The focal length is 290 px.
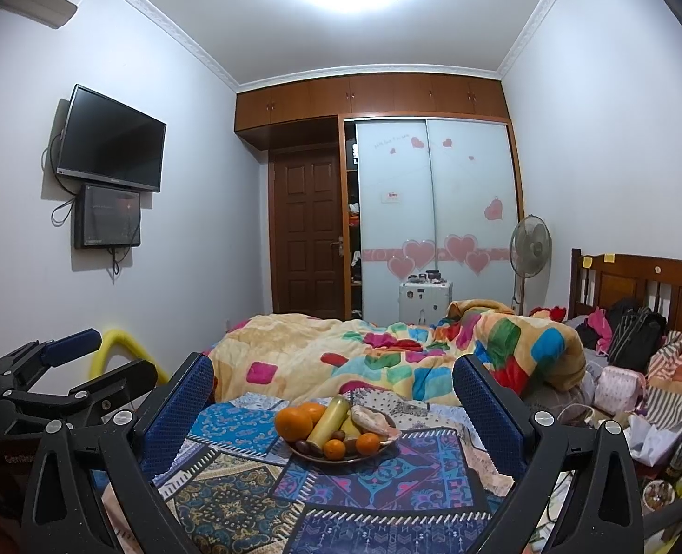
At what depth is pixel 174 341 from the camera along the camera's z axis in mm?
1576

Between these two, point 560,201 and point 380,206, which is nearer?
point 560,201

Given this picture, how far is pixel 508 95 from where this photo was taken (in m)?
1.864

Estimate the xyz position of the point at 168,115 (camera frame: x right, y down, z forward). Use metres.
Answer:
(-1.113, -1.057, 1.403)

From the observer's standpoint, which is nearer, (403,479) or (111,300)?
(403,479)

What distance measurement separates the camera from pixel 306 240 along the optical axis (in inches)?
117.39

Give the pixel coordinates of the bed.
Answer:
(641,281)

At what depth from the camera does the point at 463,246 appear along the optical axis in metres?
2.166

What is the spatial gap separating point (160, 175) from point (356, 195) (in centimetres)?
153.8

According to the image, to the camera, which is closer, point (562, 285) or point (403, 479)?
point (403, 479)

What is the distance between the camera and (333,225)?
291.5cm

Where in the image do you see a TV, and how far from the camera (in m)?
[109, 139], 0.909 m

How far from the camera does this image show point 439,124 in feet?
6.886

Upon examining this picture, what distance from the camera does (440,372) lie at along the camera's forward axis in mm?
770

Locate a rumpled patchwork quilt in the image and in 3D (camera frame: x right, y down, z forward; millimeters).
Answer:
[386,360], at (151, 273, 911)

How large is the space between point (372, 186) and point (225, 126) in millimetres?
1419

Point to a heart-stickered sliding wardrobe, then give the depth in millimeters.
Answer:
[433,212], 2196 millimeters

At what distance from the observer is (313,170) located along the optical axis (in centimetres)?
289.6

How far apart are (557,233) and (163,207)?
2.576m

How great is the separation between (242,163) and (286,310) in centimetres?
161.7

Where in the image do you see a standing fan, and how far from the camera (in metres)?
[531,248], 1.598 metres

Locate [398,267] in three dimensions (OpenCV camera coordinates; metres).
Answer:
(0.459, -0.077, 2.285)
